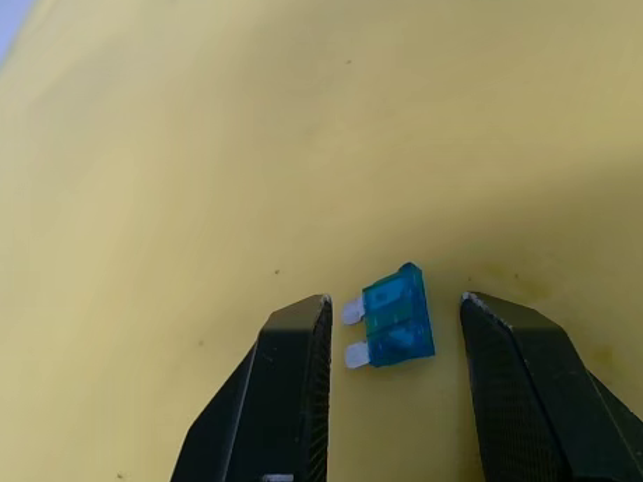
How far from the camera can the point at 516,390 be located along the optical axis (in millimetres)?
68

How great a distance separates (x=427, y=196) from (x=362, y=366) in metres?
0.042

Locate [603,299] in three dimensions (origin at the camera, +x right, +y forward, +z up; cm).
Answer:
(4.9, 9.3, -1.0)

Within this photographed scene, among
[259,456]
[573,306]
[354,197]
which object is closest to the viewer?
[259,456]

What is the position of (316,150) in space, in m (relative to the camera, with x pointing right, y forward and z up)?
(-0.001, 0.153, 0.025)

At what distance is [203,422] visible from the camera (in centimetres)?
6.7

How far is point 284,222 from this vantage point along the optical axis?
14.7cm

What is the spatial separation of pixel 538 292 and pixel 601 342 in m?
0.014

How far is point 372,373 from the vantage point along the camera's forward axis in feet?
0.354

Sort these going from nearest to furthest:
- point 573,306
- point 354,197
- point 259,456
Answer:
1. point 259,456
2. point 573,306
3. point 354,197

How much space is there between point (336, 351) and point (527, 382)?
56 mm

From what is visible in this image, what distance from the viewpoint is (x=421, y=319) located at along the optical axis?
10.0 cm

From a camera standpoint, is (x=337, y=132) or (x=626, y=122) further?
(x=337, y=132)

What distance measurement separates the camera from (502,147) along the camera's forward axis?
0.120m

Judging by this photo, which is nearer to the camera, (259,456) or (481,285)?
(259,456)

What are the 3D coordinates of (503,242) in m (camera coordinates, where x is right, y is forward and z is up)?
(0.036, 0.108, 0.000)

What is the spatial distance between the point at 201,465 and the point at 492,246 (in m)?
0.071

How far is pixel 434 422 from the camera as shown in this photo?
3.74 inches

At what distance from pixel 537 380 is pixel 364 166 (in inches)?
3.35

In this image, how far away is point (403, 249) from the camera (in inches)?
4.73

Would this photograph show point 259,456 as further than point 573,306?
No

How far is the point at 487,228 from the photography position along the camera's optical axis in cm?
11.2
